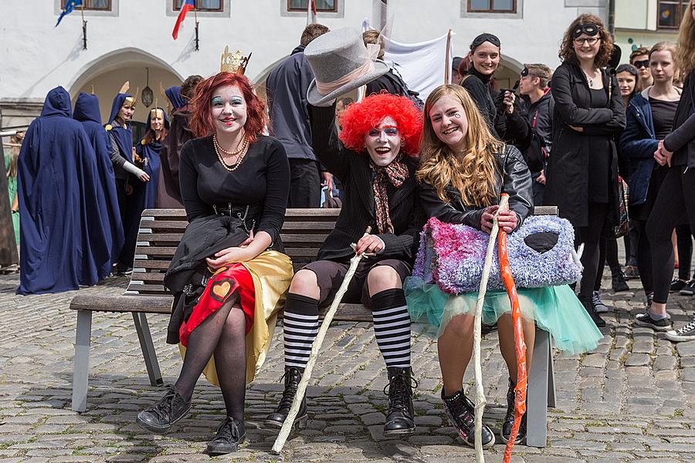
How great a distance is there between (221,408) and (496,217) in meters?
1.67

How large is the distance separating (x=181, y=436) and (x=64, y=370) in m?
1.80

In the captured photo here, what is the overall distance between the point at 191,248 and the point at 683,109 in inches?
138

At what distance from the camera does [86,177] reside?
31.5 feet

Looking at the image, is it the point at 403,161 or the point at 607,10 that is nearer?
the point at 403,161

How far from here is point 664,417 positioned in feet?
13.8

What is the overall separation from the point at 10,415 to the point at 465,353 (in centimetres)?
211

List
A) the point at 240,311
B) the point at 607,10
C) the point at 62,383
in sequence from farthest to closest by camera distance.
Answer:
the point at 607,10
the point at 62,383
the point at 240,311

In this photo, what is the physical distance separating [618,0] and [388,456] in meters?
17.7

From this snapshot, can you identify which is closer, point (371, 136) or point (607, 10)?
point (371, 136)

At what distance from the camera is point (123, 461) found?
3502 millimetres

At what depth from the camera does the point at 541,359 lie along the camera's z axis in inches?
146

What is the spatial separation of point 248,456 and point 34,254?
6.23 metres

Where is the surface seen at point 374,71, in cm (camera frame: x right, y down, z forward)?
(12, -72, 415)

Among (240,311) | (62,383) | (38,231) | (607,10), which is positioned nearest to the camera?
(240,311)

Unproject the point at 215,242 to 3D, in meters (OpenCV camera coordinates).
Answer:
(-0.57, 0.05, 3.95)

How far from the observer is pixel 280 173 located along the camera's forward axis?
423 cm

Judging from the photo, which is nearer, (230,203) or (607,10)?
(230,203)

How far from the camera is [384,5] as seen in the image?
17.6 feet

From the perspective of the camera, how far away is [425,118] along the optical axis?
4.10 m

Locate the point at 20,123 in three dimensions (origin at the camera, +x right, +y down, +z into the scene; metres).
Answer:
(-6.91, -2.29, 19.41)

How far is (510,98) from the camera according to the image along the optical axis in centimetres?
639

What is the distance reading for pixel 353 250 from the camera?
159 inches
